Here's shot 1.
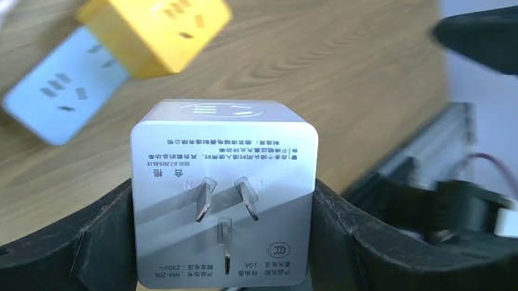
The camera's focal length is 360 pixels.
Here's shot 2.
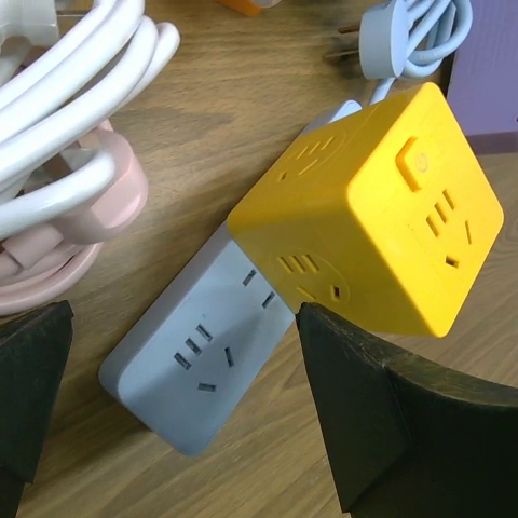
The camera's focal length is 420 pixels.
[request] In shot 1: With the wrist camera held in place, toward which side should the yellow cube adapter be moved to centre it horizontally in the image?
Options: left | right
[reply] right
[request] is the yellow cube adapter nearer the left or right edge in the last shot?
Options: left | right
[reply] right
